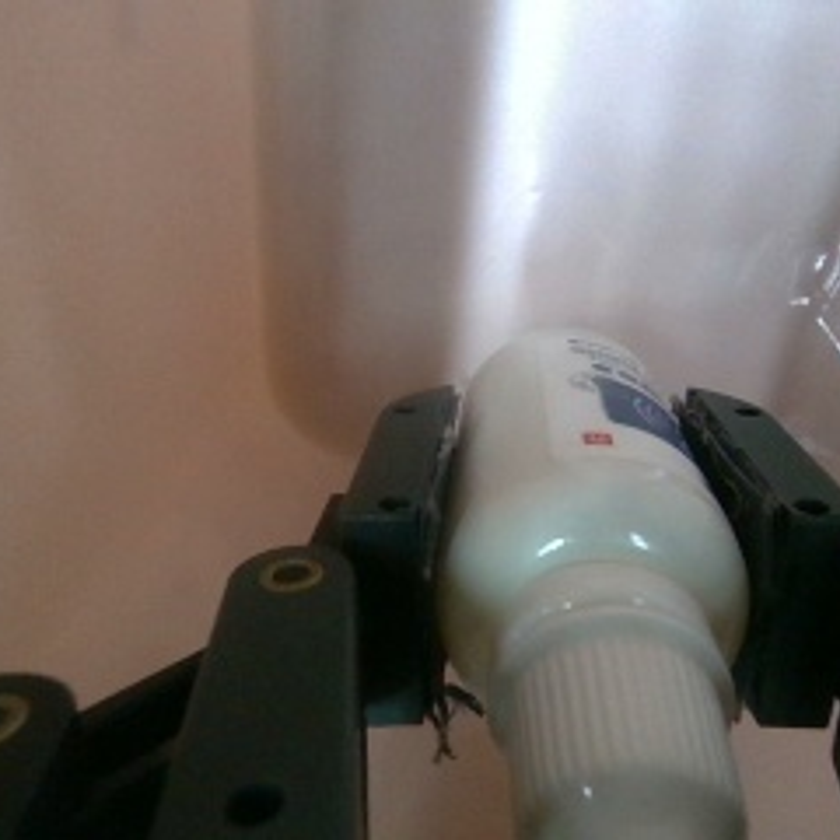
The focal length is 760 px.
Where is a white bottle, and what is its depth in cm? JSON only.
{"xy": [593, 572], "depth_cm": 7.0}
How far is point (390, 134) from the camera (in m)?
0.121
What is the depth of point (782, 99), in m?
0.115
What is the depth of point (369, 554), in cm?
7.5
